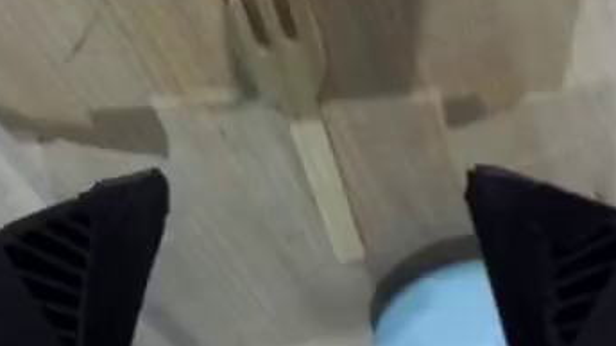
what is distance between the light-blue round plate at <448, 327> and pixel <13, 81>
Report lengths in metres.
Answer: 0.189
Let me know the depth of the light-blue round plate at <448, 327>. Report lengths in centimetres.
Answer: 27.3
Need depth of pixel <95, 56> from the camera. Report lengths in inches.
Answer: 7.6
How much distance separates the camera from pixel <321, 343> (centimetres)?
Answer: 28.3
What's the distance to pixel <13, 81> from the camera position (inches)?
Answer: 7.7
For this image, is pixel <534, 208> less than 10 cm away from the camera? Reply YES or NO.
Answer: NO
